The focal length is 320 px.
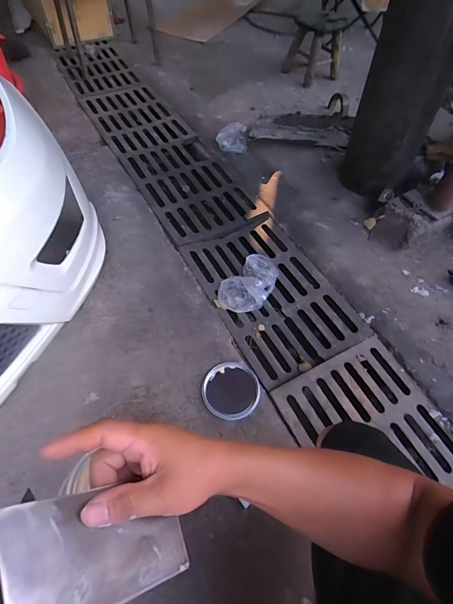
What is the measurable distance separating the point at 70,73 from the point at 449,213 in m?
2.254

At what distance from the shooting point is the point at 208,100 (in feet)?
5.617

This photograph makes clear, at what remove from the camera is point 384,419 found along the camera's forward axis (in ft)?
2.864

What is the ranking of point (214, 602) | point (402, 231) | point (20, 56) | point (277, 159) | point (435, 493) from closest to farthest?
point (435, 493) → point (214, 602) → point (402, 231) → point (277, 159) → point (20, 56)

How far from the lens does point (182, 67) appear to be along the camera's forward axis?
2006 millimetres

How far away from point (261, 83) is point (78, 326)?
187.4 centimetres

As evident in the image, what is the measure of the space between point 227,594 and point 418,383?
73.6cm

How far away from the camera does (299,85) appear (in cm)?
192.8

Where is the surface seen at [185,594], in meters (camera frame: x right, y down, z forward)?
(-0.086, 0.618, 0.669)

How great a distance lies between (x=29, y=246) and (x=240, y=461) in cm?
71.4

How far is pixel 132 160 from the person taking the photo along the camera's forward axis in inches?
56.75

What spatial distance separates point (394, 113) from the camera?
98.0cm

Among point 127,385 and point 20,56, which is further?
point 20,56

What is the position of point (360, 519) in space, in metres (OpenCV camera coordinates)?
(0.119, 0.193, 0.281)

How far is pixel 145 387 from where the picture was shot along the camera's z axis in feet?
2.824

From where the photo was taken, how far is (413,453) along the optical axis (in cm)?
83.9

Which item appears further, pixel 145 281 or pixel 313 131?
pixel 313 131

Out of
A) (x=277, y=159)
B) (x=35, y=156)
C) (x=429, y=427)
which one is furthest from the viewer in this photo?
(x=277, y=159)

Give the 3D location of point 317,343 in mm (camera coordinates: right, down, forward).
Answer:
(288, 130, 1001)

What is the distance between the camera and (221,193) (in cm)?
134.7

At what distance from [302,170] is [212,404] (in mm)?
1102

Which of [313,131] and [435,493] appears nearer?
[435,493]

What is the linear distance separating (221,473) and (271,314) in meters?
0.813
